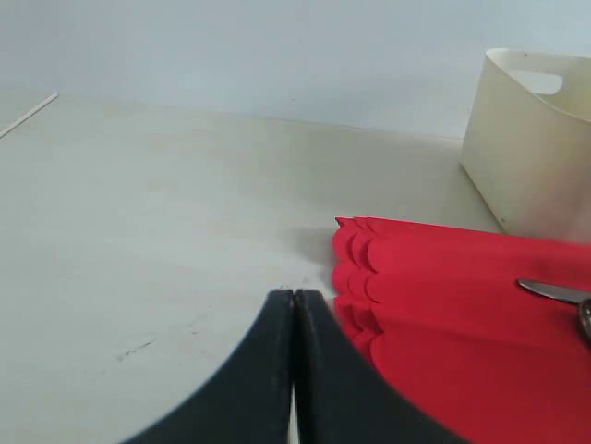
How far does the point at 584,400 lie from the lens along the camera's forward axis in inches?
12.10

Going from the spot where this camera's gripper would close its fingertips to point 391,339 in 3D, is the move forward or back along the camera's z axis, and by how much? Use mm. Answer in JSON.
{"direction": "forward", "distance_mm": 213}

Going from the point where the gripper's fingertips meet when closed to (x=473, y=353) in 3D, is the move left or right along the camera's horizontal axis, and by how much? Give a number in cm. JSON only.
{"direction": "right", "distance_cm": 12.8}

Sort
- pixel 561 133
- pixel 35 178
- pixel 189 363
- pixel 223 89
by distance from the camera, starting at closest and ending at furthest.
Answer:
1. pixel 189 363
2. pixel 561 133
3. pixel 35 178
4. pixel 223 89

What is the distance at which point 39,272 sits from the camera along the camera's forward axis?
1.221 ft

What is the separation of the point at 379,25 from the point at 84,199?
41.7 cm

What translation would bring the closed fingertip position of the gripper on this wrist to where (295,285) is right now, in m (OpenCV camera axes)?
(0.000, 0.039, 0.267)

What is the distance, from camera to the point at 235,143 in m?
0.598

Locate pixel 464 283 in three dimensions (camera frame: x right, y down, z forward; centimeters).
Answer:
(14.5, 6.9, 38.7)

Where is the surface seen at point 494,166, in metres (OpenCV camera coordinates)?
(0.218, -0.039, 0.498)

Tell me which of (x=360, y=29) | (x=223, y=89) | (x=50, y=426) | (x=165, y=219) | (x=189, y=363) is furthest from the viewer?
(x=223, y=89)

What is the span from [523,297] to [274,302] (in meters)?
0.341

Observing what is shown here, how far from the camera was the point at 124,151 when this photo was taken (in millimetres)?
552

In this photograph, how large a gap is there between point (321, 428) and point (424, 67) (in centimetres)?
62.6

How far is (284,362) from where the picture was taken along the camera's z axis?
0.272 feet

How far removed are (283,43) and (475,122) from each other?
10.60 inches

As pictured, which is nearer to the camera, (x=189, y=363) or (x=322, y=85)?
(x=189, y=363)

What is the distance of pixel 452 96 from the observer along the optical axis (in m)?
0.643

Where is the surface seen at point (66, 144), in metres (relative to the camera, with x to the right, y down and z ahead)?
(-0.273, -0.068, 0.552)

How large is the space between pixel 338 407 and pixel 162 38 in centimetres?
63.7

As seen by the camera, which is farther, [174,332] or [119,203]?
[119,203]

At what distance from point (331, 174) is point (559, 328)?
0.285 metres

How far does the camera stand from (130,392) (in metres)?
0.292

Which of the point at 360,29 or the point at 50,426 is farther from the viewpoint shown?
the point at 360,29

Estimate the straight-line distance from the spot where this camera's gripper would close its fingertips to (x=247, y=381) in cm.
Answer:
4.6

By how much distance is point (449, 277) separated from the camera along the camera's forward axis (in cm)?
39.0

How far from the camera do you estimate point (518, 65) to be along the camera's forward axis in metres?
0.576
